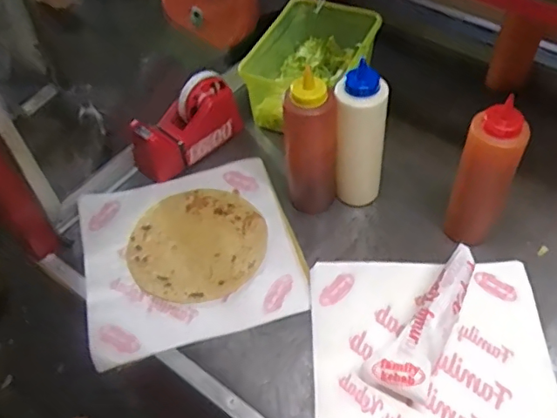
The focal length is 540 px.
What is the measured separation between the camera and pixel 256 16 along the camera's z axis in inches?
46.10

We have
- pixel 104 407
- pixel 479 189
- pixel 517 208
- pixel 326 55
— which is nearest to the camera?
pixel 479 189

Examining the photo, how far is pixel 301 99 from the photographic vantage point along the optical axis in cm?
59.1

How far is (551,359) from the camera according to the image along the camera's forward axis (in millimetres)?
569

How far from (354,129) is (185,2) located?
0.706 metres

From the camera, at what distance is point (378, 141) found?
2.161 ft

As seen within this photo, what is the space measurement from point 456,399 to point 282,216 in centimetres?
30.5

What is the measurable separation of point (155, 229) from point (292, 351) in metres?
0.254

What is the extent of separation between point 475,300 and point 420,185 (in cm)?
19.6

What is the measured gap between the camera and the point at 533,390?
1.798 ft

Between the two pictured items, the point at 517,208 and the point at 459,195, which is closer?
the point at 459,195

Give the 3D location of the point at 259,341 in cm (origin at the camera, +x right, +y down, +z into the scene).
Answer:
(-2.2, 15.0, 60.9)

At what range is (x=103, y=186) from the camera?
769 mm

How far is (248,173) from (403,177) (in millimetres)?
221

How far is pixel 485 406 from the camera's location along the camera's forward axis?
1.786ft

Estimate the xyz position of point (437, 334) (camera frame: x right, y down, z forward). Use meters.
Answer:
(0.169, 0.134, 0.568)

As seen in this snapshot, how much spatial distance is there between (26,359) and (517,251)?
1.609 meters

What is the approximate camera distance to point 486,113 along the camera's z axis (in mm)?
557

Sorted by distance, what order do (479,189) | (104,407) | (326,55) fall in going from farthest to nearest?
(104,407) > (326,55) > (479,189)

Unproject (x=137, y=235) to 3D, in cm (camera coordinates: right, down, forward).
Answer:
(-18.4, 3.5, 71.6)

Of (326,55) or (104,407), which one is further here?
(104,407)

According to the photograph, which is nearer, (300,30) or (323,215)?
(323,215)

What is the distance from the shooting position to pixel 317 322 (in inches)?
24.22
